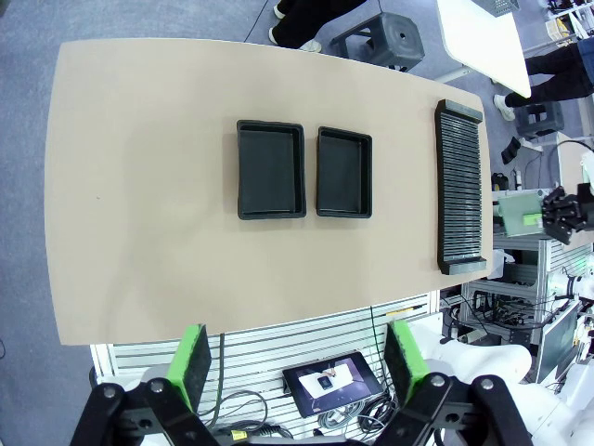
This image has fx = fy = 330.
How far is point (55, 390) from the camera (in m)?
1.156
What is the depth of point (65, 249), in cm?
50.8
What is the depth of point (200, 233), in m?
0.613
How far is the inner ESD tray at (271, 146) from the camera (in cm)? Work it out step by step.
True span ≈ 12.9 cm
Edge pixels: (239, 169), (303, 169)
Span in the image = 303 - 239 = 64 px
Depth = focal length · true span / span in the image = 330 · 12.9 / 64 = 66.5 cm
